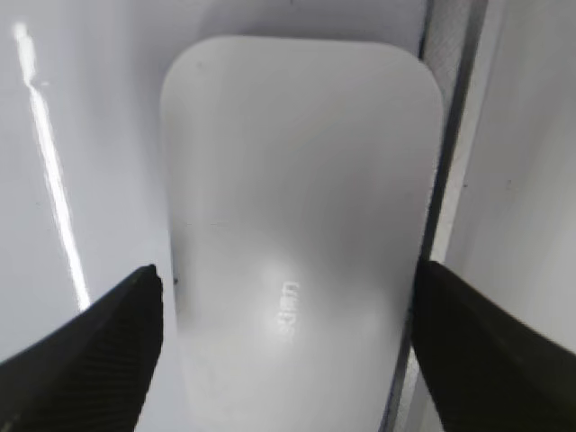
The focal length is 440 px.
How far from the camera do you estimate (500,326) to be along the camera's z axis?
0.09m

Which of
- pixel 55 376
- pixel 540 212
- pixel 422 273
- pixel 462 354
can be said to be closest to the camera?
pixel 55 376

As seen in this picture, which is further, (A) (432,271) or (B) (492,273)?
(B) (492,273)

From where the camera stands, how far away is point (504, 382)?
7.7cm

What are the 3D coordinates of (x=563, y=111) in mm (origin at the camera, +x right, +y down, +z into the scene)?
(75, -24, 122)

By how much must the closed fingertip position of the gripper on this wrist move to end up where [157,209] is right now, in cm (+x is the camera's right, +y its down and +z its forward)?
(-4.1, -2.2, 2.0)

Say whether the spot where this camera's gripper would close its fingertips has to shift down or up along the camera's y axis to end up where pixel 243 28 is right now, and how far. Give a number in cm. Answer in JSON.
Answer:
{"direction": "up", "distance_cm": 7.0}

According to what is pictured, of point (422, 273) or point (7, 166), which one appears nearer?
point (422, 273)

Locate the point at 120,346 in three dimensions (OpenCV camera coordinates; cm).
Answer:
(-3.5, 3.0, 9.1)

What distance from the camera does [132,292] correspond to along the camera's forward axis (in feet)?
0.32

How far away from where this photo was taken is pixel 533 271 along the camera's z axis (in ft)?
0.48

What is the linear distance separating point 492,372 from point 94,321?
2.98 inches

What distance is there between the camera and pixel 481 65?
118 mm

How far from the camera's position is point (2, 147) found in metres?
0.14

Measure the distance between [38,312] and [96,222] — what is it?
0.168 feet

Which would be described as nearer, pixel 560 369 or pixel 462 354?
pixel 560 369

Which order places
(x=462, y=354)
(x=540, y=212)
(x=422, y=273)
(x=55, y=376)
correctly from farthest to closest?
(x=540, y=212) → (x=422, y=273) → (x=462, y=354) → (x=55, y=376)

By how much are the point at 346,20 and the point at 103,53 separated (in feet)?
0.21

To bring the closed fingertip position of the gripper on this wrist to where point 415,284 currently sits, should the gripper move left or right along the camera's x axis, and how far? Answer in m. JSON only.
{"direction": "right", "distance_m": 0.035}

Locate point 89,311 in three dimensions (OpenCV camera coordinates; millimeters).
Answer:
(-41, 23, 91)

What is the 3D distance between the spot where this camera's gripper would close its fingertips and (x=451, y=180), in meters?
0.06

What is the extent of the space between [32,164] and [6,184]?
1.3 centimetres

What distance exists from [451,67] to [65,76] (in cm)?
10.6

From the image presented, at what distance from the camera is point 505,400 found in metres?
0.08

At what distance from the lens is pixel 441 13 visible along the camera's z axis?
0.366 feet

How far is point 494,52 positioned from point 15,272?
0.557 ft

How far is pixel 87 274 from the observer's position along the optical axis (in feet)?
0.51
